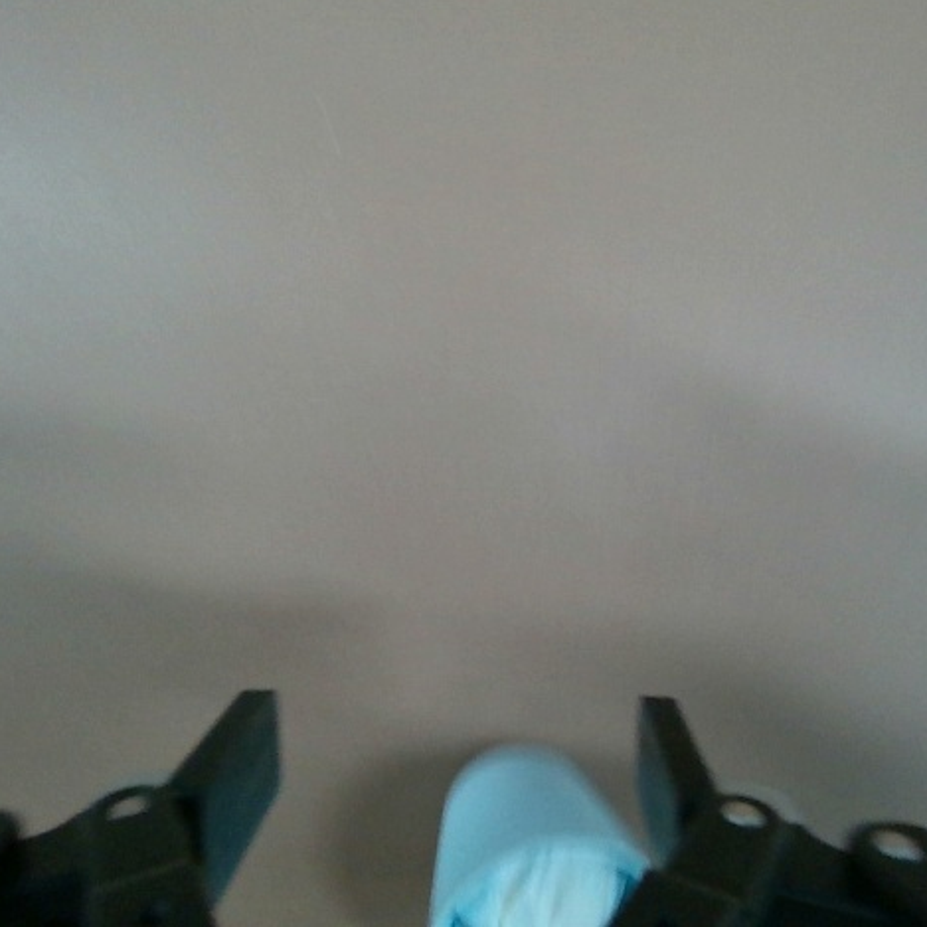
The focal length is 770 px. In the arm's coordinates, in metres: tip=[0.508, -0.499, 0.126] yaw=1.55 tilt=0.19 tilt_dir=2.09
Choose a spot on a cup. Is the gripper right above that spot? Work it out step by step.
Cup: pixel (532, 839)
Spot straight below the gripper: (426, 631)
Error right in the picture ≈ 0.026 m
Error up in the picture ≈ -0.048 m
Picture right, in the arm's axes = (cos(yaw), sin(yaw)) = (cos(1.55), sin(1.55)) = (0.021, 1.000)
Picture up, in the arm's axes = (-sin(yaw), cos(yaw)) = (-1.000, 0.021)
Move = error right × picture right + error up × picture up = 0.026 × (0.021, 1.000) + (-0.048) × (-1.000, 0.021) = (0.049, 0.025) m
New position = tip + move = (0.508, -0.499) + (0.049, 0.025) = (0.557, -0.474) m
Length of the move = √(0.049² + 0.025²) = 0.055 m
Lined up (within 0.02 m)? 0.055 ≥ 0.02, so no
